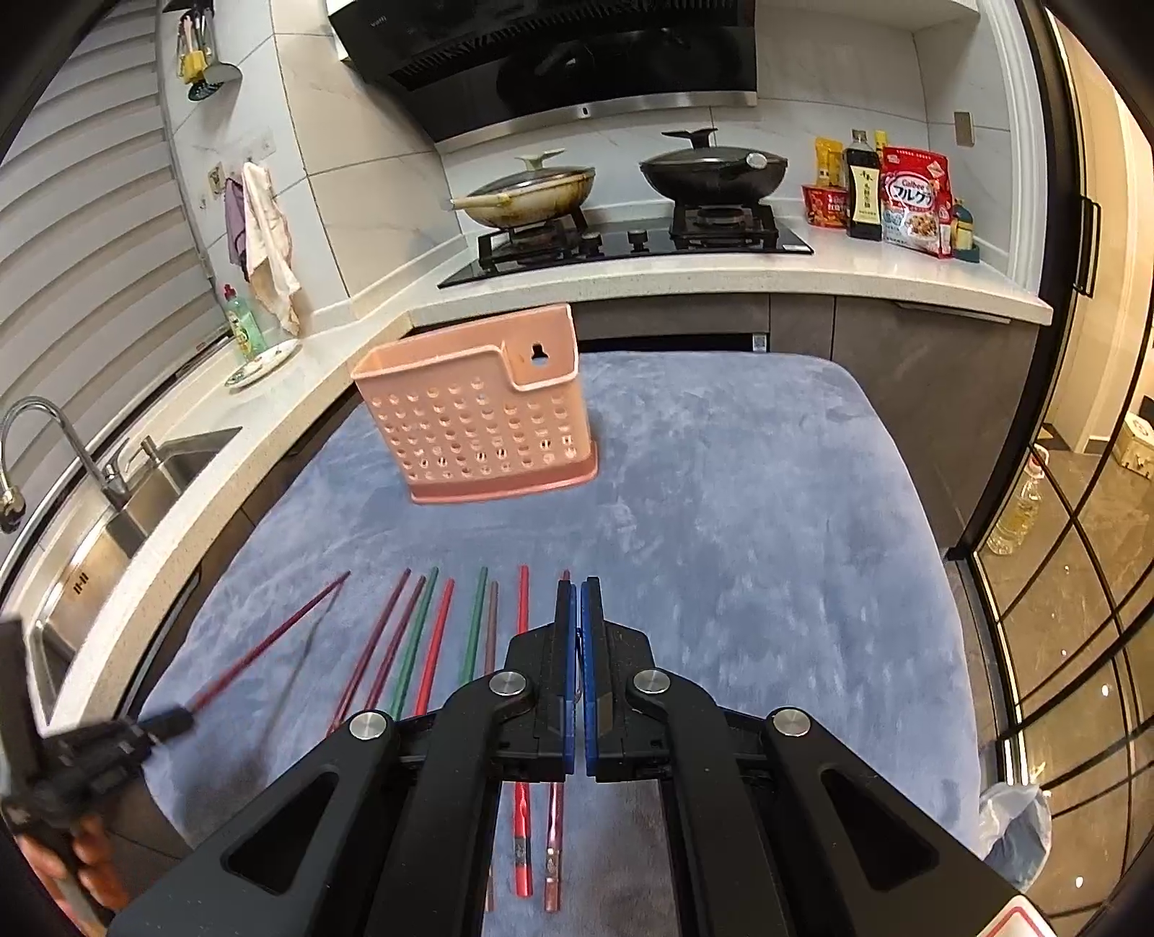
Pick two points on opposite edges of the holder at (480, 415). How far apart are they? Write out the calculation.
Actual size ≈ 16.3 cm
Edges: (457, 324), (492, 499)
Apparent size = √((492 − 457)² + (499 − 324)²) = 178 px
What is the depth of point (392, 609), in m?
0.331
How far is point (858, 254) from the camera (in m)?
0.659
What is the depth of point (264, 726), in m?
0.254
